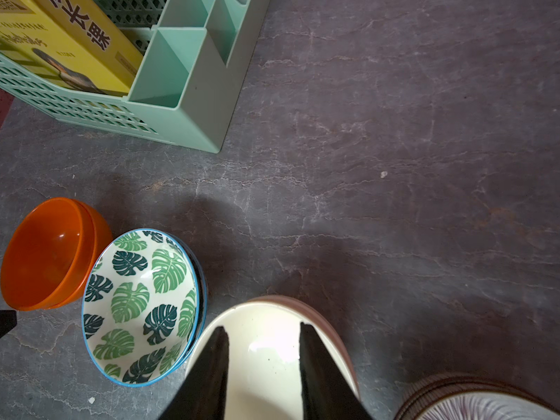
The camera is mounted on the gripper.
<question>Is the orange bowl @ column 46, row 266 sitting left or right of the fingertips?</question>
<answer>Left</answer>
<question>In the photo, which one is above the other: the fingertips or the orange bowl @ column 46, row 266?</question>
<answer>The orange bowl @ column 46, row 266</answer>
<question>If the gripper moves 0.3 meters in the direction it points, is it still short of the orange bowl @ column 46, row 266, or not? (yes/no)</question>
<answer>No</answer>
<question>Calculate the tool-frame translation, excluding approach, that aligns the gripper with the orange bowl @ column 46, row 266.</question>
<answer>0.256 meters left and 0.098 meters down</answer>
